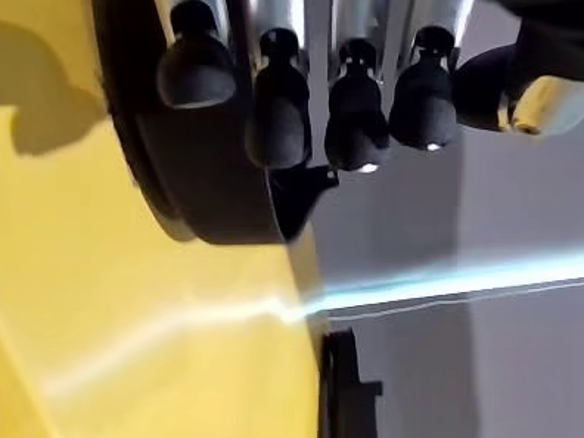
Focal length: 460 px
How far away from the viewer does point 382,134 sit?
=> Approximately 11.3 cm.
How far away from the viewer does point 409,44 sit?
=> Approximately 11.3 cm.
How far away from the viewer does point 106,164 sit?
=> Approximately 15.4 cm.
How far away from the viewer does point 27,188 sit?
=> Approximately 11.6 cm.
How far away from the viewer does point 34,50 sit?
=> Approximately 12.6 cm.
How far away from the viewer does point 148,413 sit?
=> Approximately 15.8 cm.
